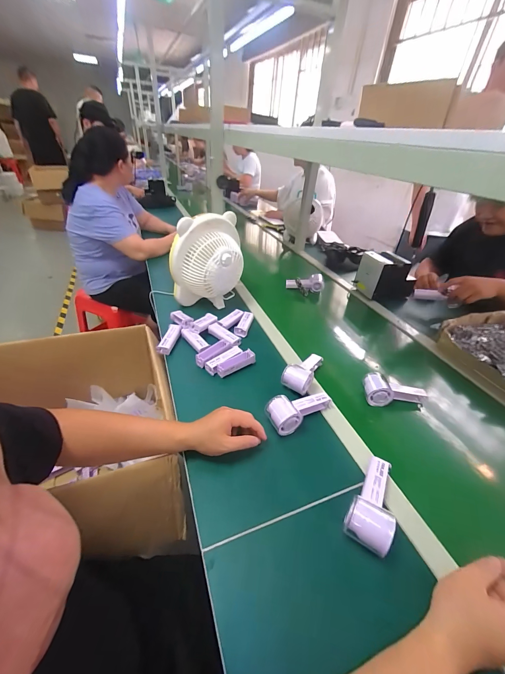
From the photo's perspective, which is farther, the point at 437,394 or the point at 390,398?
the point at 437,394

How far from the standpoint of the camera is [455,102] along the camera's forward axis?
476 mm

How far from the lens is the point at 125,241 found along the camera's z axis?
46.99 inches

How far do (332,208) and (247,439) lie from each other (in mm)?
1817

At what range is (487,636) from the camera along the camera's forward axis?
0.296 metres

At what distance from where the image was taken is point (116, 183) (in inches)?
51.35

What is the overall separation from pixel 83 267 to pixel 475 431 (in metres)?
2.618

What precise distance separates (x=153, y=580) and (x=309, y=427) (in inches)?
14.90

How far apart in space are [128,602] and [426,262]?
152.4 centimetres

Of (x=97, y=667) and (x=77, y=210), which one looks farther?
(x=77, y=210)

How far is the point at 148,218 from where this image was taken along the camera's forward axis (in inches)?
61.62

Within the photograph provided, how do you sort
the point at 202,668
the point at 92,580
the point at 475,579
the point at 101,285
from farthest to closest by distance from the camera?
the point at 101,285 > the point at 92,580 > the point at 202,668 > the point at 475,579

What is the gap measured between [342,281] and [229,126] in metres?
0.733

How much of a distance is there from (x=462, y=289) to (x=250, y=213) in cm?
154.2

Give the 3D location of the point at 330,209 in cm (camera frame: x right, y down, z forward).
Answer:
(51.7, -85.0, 183.2)

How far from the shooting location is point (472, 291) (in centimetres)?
89.2

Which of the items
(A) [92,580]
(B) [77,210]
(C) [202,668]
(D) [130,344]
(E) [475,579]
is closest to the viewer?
(E) [475,579]

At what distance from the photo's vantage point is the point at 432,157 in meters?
0.347

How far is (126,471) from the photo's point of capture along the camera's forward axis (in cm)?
47.6

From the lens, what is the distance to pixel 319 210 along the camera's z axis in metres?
1.495

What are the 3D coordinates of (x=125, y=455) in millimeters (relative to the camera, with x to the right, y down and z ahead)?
(-219, 205, 476)

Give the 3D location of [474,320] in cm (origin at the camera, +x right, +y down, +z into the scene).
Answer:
(71.5, -5.2, 88.7)
